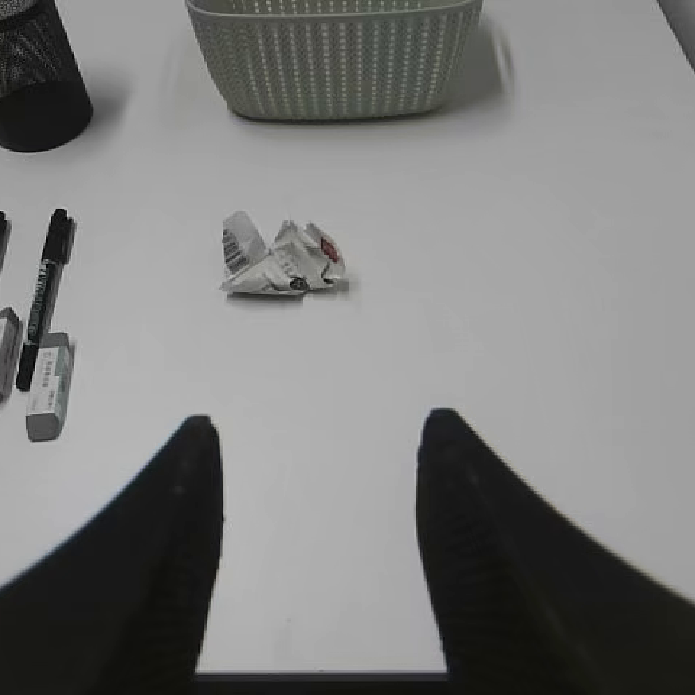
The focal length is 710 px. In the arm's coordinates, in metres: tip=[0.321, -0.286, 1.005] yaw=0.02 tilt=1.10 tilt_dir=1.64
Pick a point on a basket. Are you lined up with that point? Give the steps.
Basket: at (333, 60)
Spot straight below the gripper: below the picture
Offset right in the picture ≈ 0.000 m
Offset up in the picture ≈ 0.363 m
Picture right, in the arm's axes = (cos(yaw), sin(yaw)) = (cos(0.02), sin(0.02)) = (1.000, 0.020)
Picture up, in the arm's axes = (-sin(yaw), cos(yaw)) = (-0.020, 1.000)
Move = offset right · picture right + offset up · picture up = 0.000 · (1.000, 0.020) + 0.363 · (-0.020, 1.000) = (-0.007, 0.363) m
New position = tip + move = (0.321, -0.286) + (-0.007, 0.363) = (0.314, 0.077) m
Length of the move = √((-0.007)² + 0.363²) = 0.363 m
Lined up (within 0.02 m)? 0.363 ≥ 0.02, so no
